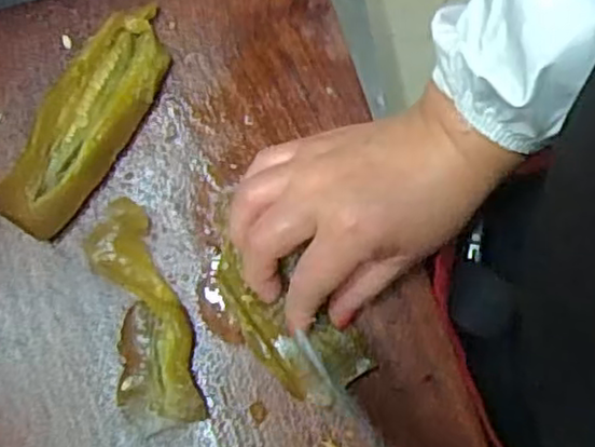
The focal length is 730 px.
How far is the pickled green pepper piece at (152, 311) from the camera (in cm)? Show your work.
Edges: (119, 198), (169, 421)
Real size ≈ 12.7 cm
Size in pixels = √((169 - 119)² + (421 - 198)²) = 229 px
Depth = focal length · real size / size in pixels = 730 · 12.7 / 229 = 40.5 cm
